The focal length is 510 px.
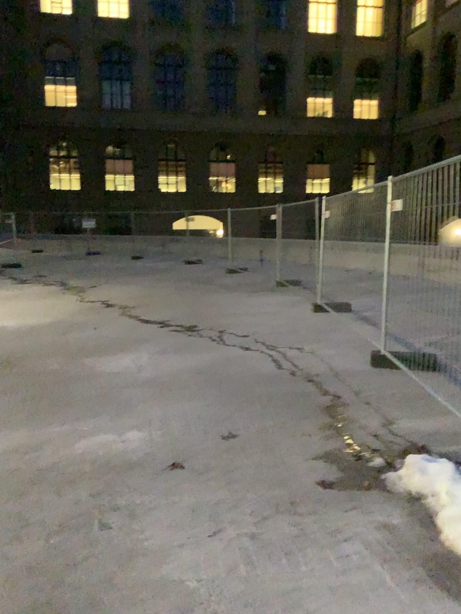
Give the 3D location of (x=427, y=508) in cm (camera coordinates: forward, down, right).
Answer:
(261, 107, 102)

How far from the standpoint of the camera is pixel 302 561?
2236 mm

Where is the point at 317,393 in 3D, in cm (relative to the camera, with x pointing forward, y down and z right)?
(453, 83, 78)

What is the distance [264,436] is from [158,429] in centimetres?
78

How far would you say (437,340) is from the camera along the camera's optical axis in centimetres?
412

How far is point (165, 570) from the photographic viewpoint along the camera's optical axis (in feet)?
7.15

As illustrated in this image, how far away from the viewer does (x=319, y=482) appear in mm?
2941

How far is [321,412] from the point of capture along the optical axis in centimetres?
407

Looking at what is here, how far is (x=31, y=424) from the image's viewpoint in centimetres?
382

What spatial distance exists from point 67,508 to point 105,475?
388mm

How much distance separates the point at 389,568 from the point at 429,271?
2.66m

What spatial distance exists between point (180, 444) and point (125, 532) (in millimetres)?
1057

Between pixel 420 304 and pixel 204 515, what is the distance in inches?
105

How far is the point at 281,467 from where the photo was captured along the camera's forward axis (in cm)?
313

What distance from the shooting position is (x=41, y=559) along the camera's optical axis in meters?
2.25

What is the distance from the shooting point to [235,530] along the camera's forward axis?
2.47 m

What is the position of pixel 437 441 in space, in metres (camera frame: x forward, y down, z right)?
(3.45, 0.96, 1.41)
